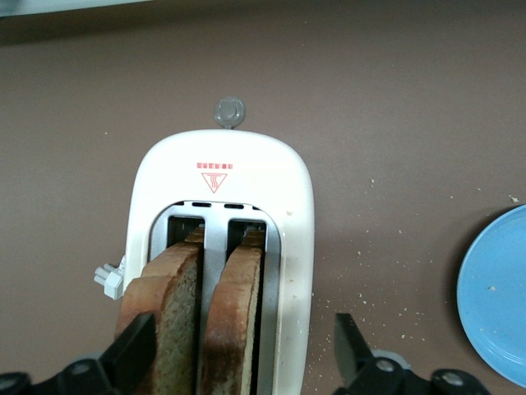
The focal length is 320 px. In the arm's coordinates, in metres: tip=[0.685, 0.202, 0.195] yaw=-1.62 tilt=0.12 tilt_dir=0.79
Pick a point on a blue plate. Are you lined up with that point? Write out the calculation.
Blue plate: at (497, 305)
Going straight down, the gripper lands at: (245, 321)
Gap right in the picture: about 0.242 m
Gap up in the picture: about -0.057 m (measured in the arm's xy plane; from this camera angle, the point appears above the landing spot)
Picture right, in the arm's axes = (cos(yaw), sin(yaw)) = (cos(-1.62), sin(-1.62)) = (-0.049, -0.999)
Picture up, in the arm's axes = (-sin(yaw), cos(yaw)) = (0.999, -0.049)
Move = gap right * picture right + gap up * picture up = 0.242 * (-0.049, -0.999) + (-0.057) * (0.999, -0.049) = (-0.069, -0.239) m
Target = tip + move = (0.685, 0.202) + (-0.069, -0.239) = (0.616, -0.037) m
Length of the move = sqrt((-0.069)^2 + (-0.239)^2) = 0.249 m
Lined up (within 0.02 m)? 0.249 >= 0.02, so no
